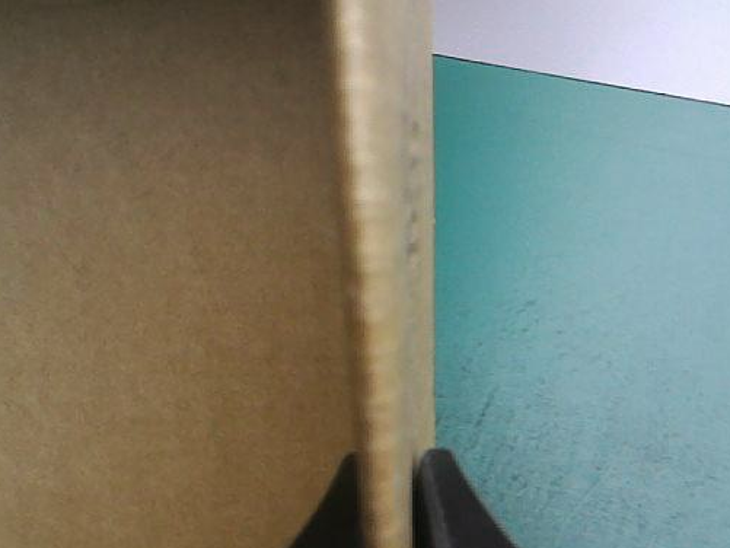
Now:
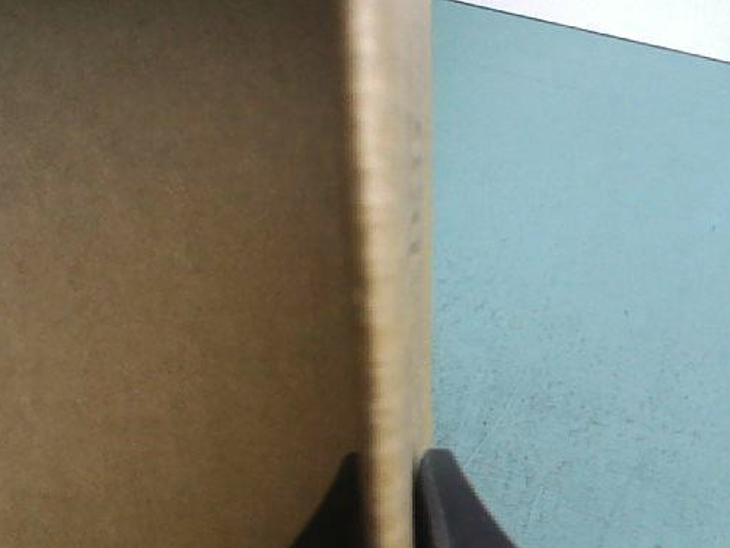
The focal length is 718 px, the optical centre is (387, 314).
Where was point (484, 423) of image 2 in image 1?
[596, 469]
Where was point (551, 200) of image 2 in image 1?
[672, 260]
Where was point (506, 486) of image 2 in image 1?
[617, 532]
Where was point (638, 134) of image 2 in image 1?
out of view
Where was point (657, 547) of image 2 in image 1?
out of view
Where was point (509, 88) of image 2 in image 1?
[632, 157]
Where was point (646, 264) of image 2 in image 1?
out of view
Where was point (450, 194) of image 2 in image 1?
[571, 253]
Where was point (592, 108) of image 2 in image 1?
[716, 174]
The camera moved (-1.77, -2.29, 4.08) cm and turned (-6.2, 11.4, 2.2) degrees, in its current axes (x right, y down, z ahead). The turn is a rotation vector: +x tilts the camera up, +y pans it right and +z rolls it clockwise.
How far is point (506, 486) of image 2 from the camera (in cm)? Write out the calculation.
Same point in image 1: (617, 532)
Lens distortion: small
Corrected for the turn = (617, 532) rotated by (6.2, -11.4, -2.2) degrees = (469, 436)
Shift in y = 436 - 486 = -50 px
Pixels from centre = 436 - 314 = 122 px
Depth = (focal length × move down - pixels from centre × move ahead) / shift = (718 × (-2.29) - 122 × 4.08) / (-50) = (-1644.22 - 497.76) / (-50) = -2141.98 / (-50) = 42.8 cm
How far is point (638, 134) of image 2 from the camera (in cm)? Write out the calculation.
Same point in image 1: out of view, so can't triangulate
Depth ≈ 50.4 cm
